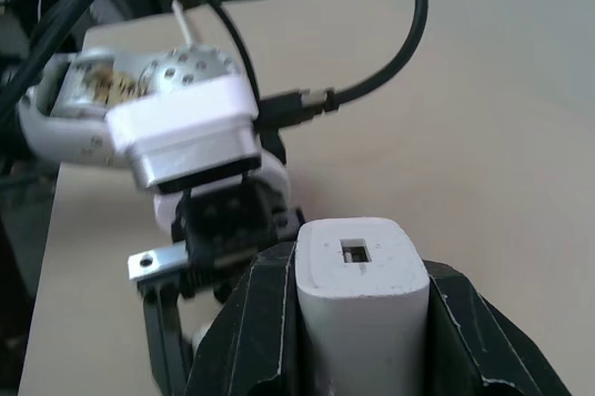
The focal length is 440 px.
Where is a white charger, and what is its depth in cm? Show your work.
Location: (360, 287)
Edge pixels: (308, 343), (424, 343)
Size in the image = 424 - 308 = 116 px
Physical size ≈ 1.9 cm
Distance from the camera = focal length × physical size / size in the image = 440 × 1.9 / 116 = 7.2 cm
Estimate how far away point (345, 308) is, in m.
0.07
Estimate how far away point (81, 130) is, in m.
0.23
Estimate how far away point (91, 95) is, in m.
0.23
